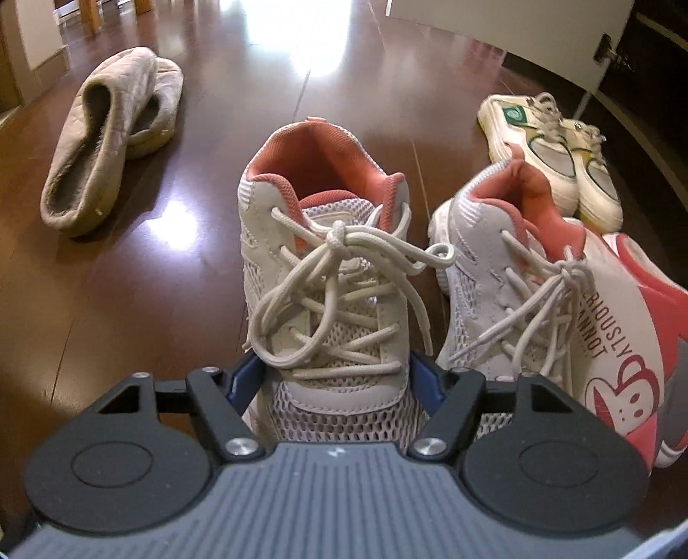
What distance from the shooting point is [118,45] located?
0.57m

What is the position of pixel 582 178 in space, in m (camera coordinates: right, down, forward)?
(0.298, -0.123, 0.292)

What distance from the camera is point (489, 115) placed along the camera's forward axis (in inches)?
13.85

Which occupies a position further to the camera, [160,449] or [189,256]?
[189,256]

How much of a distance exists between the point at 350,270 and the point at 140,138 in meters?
0.30

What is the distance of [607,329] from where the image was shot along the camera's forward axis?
0.480 feet

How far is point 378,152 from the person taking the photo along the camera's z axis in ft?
1.08

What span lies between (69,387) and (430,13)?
0.60 metres

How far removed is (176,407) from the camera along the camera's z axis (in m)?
0.08

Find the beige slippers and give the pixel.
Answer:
(108, 151)

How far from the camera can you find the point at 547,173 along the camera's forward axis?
0.919 ft

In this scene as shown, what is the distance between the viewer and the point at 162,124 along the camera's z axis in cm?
28.5

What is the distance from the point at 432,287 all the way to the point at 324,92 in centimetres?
32.4

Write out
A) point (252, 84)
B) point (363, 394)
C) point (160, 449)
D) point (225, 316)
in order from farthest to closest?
point (252, 84), point (225, 316), point (363, 394), point (160, 449)

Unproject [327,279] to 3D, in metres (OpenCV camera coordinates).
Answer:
(-0.003, 0.000, 0.116)

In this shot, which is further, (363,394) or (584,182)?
(584,182)

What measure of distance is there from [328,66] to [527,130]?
1.114 feet

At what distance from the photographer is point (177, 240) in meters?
0.24
